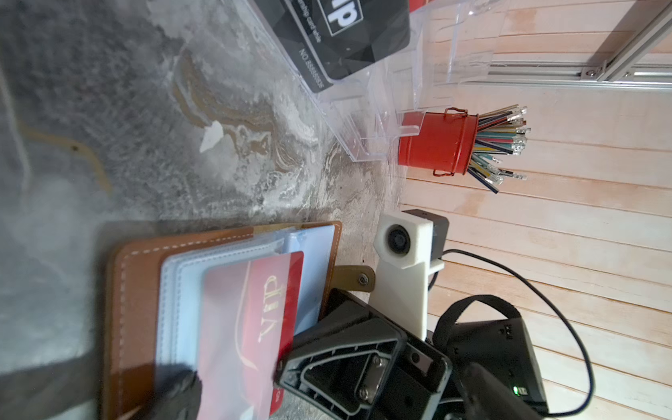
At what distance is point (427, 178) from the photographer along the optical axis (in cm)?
74.4

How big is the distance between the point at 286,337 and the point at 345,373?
0.194 feet

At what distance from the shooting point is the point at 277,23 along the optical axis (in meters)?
0.11

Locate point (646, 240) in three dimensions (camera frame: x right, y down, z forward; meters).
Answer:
(0.669, 0.063, 0.597)

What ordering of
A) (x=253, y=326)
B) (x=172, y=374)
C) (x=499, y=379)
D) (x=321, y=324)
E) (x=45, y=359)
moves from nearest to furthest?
(x=45, y=359) < (x=172, y=374) < (x=253, y=326) < (x=321, y=324) < (x=499, y=379)

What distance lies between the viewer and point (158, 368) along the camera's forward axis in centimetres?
8.0

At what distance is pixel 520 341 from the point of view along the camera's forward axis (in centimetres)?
20.4

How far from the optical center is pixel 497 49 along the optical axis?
0.64 metres

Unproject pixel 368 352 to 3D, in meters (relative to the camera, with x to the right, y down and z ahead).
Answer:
(0.020, 0.083, 0.162)

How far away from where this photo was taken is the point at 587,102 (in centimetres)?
64.8

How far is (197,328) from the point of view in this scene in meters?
0.09

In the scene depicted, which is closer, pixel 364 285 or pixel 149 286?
pixel 149 286

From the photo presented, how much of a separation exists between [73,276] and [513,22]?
75.0 cm

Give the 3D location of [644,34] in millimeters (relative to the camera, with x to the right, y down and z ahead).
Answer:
(525, -278, 495)

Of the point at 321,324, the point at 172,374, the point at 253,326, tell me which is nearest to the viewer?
the point at 172,374

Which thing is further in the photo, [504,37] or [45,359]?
[504,37]

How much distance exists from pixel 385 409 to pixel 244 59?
197 mm

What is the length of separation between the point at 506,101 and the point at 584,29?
17.1 cm

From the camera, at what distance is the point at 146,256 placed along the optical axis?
0.241 feet

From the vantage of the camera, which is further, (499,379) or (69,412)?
(499,379)

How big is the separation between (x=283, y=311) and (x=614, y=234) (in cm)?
80.5

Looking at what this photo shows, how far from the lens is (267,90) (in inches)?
4.78

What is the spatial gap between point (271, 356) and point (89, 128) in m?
0.11
